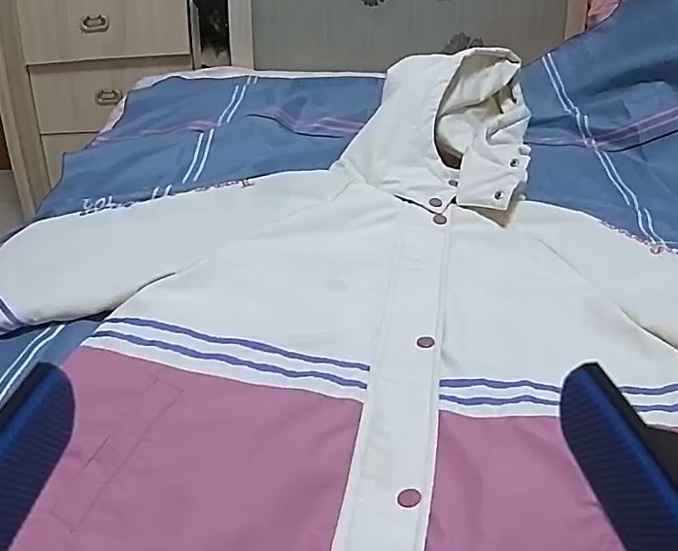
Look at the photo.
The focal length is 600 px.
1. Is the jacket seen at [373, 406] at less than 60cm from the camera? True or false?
true
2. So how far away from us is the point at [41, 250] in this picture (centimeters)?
57.2cm, roughly.
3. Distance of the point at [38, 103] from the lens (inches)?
Its depth is about 53.2in.
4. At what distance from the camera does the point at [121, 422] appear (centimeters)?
Depth: 40.6cm.
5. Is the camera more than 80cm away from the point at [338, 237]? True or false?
false
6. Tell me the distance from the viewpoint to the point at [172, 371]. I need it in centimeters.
Close to 45.0cm.
